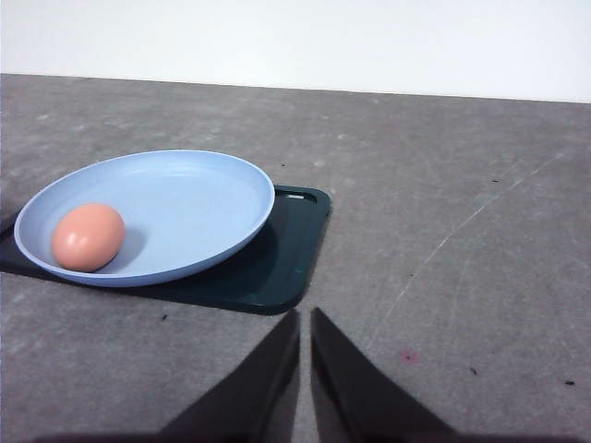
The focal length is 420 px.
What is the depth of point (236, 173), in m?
0.404
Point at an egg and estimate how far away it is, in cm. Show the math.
Pixel: (87, 237)
Edges: (60, 265), (115, 210)
Span in pixels = √((115 − 60)² + (265 − 210)²) = 78 px
True span ≈ 5.3 cm
Depth = focal length × true span / span in pixels = 420 × 5.3 / 78 = 28.5 cm
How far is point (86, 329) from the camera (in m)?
0.272
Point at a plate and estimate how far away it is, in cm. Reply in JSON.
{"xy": [191, 207], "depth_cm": 37.9}
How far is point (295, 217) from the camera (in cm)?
37.5
